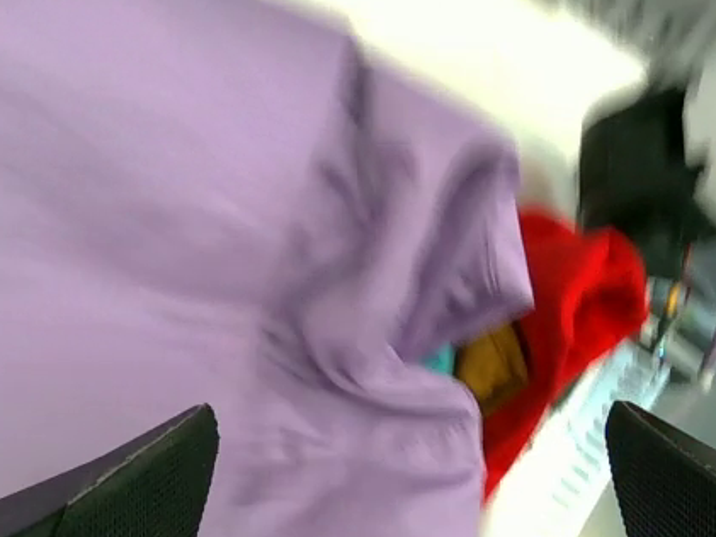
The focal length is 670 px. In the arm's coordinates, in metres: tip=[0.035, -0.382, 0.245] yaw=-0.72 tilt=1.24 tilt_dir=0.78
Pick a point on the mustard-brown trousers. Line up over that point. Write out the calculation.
Mustard-brown trousers: pixel (494, 361)
Spot straight below the gripper: (363, 477)
Gap right in the image ≈ 0.052 m
Gap up in the image ≈ 0.047 m
Image right, in the arm's axes = (cos(yaw), sin(yaw)) = (cos(-0.72), sin(-0.72)) = (0.752, -0.659)
Image up, in the arm's axes = (-sin(yaw), cos(yaw)) = (0.659, 0.752)
Move = gap right × image right + gap up × image up = 0.052 × (0.752, -0.659) + 0.047 × (0.659, 0.752) = (0.070, 0.001) m
New position = tip + move = (0.035, -0.382) + (0.070, 0.001) = (0.105, -0.381) m
Distance to move = √(0.070² + 0.001²) = 0.070 m
Lined up before moving (within 0.02 m)? 0.070 ≥ 0.02, so no
